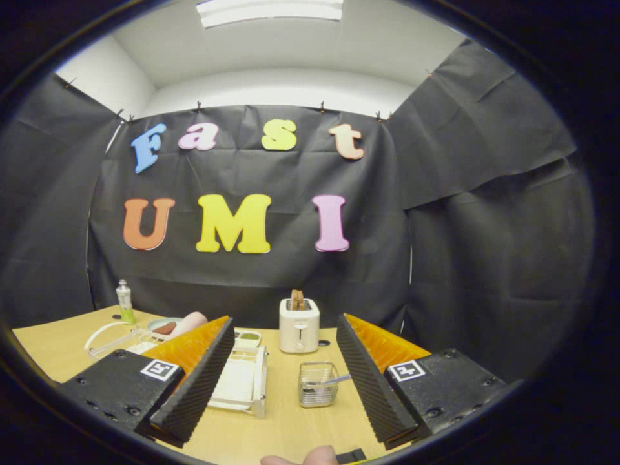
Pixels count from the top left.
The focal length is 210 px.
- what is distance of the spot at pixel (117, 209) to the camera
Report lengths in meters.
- 0.749m
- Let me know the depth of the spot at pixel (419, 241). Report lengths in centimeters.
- 92.9cm
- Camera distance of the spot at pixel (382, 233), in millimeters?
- 1005mm
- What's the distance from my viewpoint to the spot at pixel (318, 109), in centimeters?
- 112.8cm
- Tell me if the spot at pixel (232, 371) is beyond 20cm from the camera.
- yep
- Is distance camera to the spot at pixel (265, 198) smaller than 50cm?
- nope
